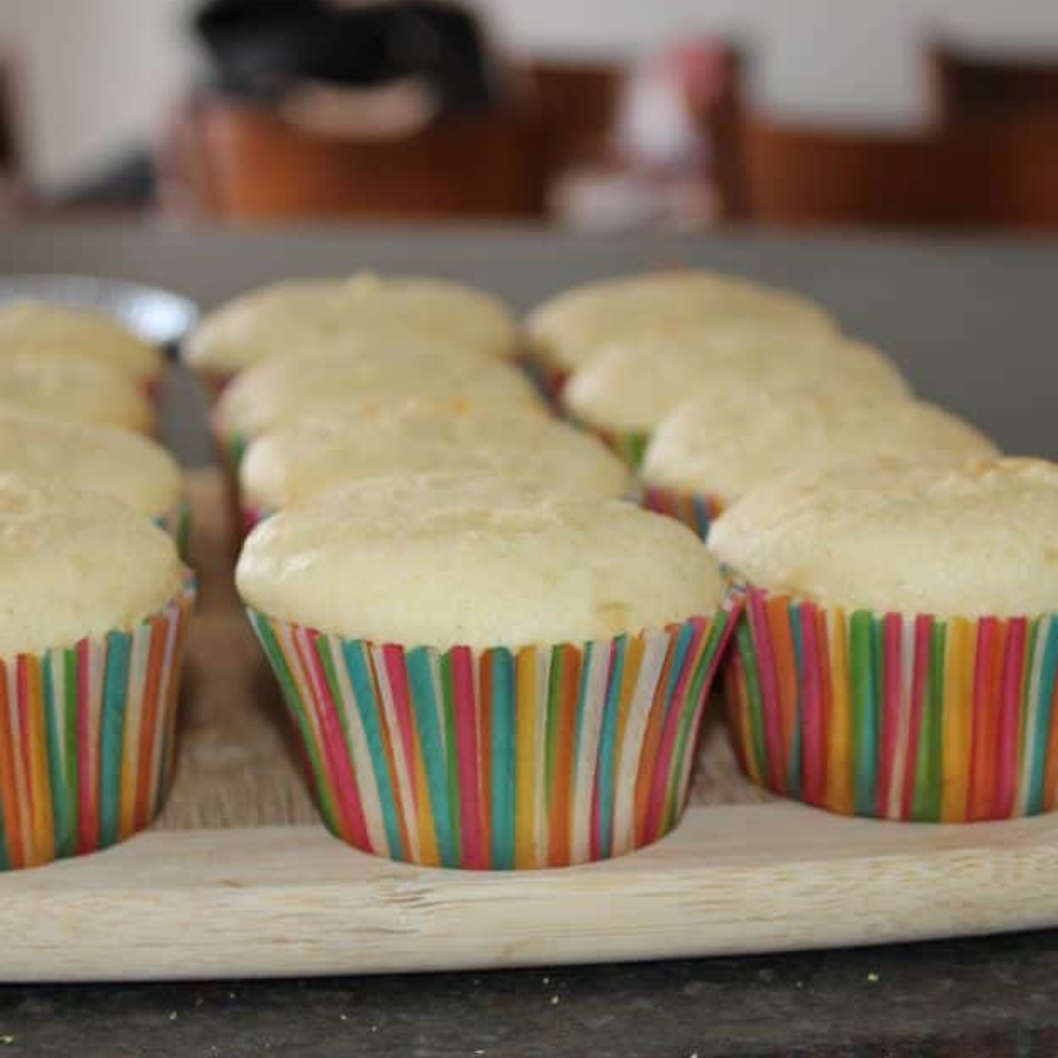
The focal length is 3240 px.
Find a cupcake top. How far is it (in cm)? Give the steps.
Pixel: (473, 563)
Edge pixels: (238, 560), (718, 570)
Apparent span = √((718 − 238)² + (570 − 560)²) = 480 px
Physical span ≈ 6.8 cm
Depth = focal length × physical span ÷ apparent span = 3240 × 6.8 ÷ 480 = 45.9 cm
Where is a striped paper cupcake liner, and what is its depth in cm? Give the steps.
Pixel: (499, 740)
Edge pixels: (304, 740), (692, 740)
Apparent span = 692 − 304 = 388 px
Physical span ≈ 5.6 cm
Depth = focal length × physical span ÷ apparent span = 3240 × 5.6 ÷ 388 = 46.8 cm
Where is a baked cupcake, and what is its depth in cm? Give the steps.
Pixel: (489, 665)
Edge pixels: (238, 589), (697, 724)
Apparent span = √((697 − 238)² + (724 − 589)²) = 478 px
Physical span ≈ 6.8 cm
Depth = focal length × physical span ÷ apparent span = 3240 × 6.8 ÷ 478 = 46.1 cm
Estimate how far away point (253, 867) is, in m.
0.452
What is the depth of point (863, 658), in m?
0.472
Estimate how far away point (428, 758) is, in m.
0.462
